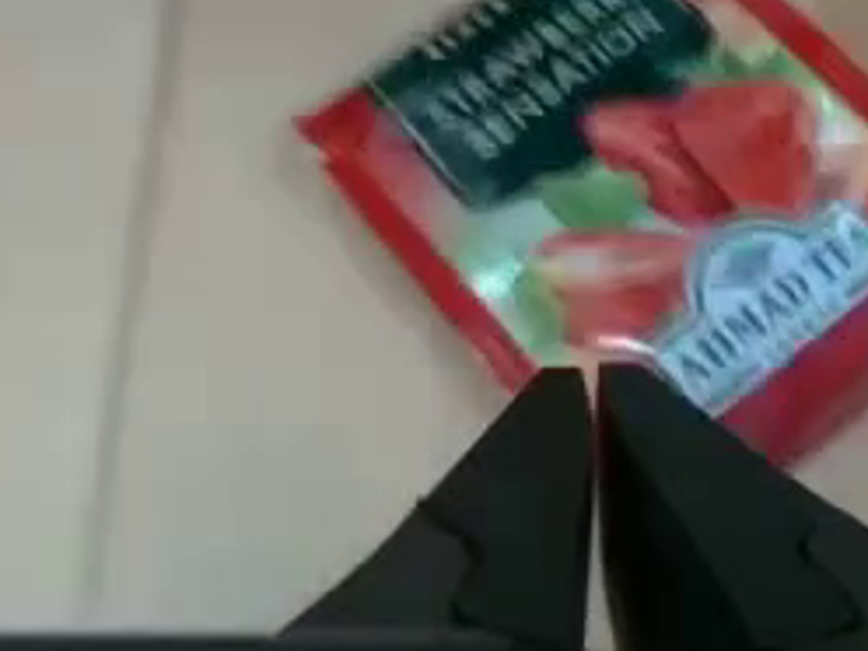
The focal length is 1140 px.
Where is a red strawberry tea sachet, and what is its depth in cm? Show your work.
Position in the image: (652, 194)
Edge pixels: (484, 356), (842, 53)
Apparent size = √((842 - 484)² + (356 - 53)²) = 469 px
Actual size ≈ 6.3 cm
Distance = focal length · actual size / apparent size = 1140 · 6.3 / 469 = 15.3 cm
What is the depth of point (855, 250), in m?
0.143
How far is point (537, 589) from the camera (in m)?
0.064
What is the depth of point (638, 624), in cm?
8.6
